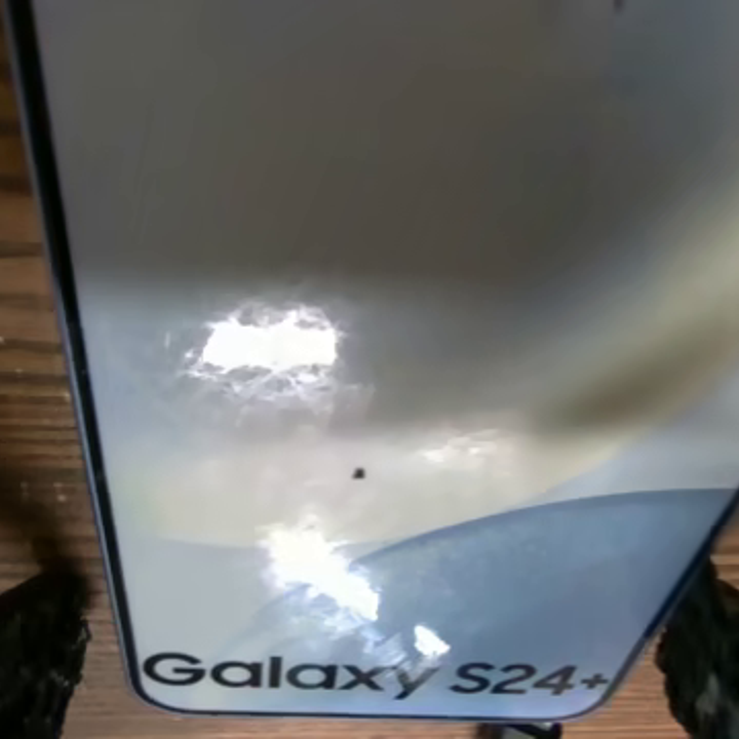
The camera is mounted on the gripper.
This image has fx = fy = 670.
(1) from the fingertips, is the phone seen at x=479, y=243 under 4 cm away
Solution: No.
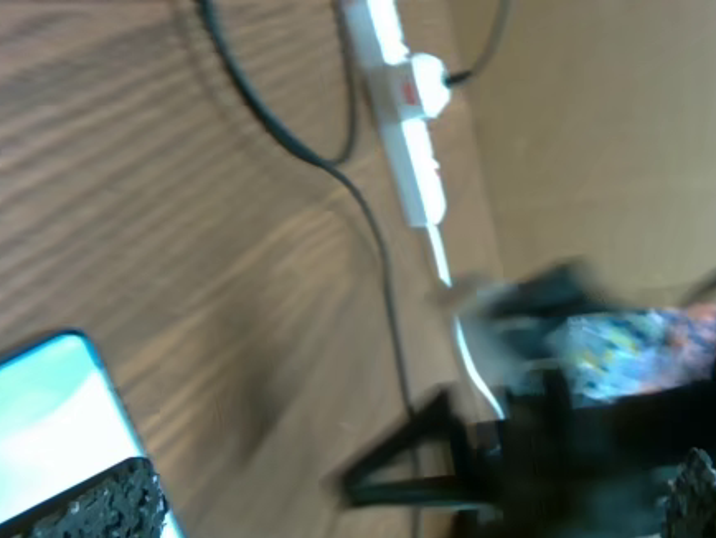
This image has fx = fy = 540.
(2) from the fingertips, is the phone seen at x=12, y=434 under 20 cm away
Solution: Yes.
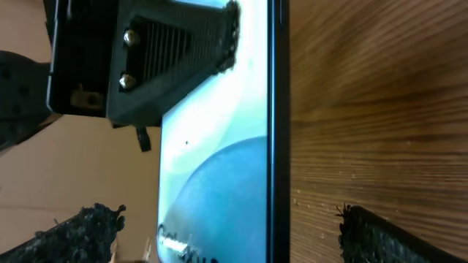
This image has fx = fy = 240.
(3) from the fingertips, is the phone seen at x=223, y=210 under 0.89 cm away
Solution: No.
